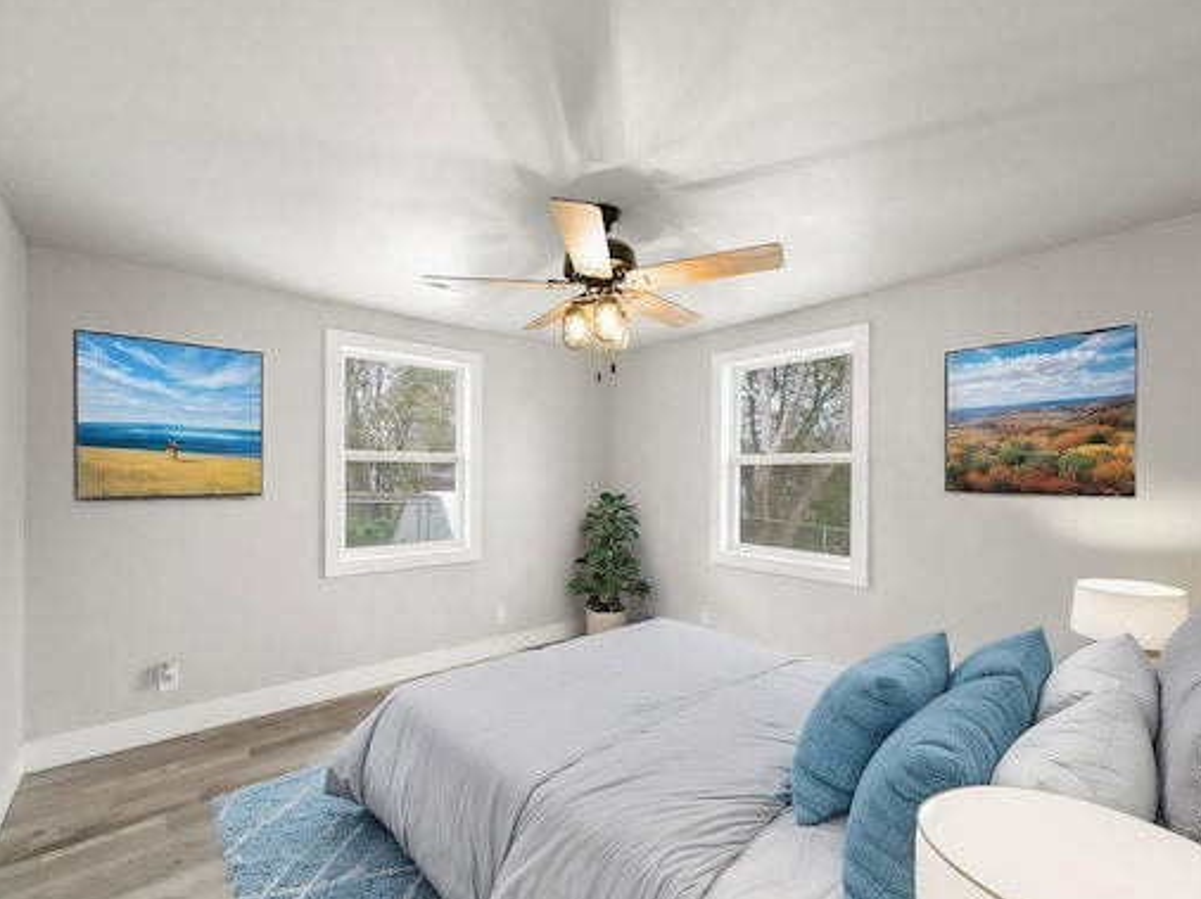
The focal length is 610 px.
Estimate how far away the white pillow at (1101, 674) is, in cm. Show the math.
Edges: (1041, 694), (1158, 694)
Real size ~ 29.2 cm
Size in pixels = 1158 - 1041 = 117 px
Depth = focal length * real size / size in pixels = 610 * 29.2 / 117 = 152.2 cm
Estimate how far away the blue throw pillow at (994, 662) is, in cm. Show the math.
Edges: (953, 668), (1053, 668)
Real size ~ 26.9 cm
Size in pixels = 1053 - 953 = 100 px
Depth = focal length * real size / size in pixels = 610 * 26.9 / 100 = 164.1 cm
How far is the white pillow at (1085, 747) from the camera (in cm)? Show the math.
Edges: (991, 778), (1157, 778)
Real size ~ 30.5 cm
Size in pixels = 1157 - 991 = 166 px
Depth = focal length * real size / size in pixels = 610 * 30.5 / 166 = 112.1 cm
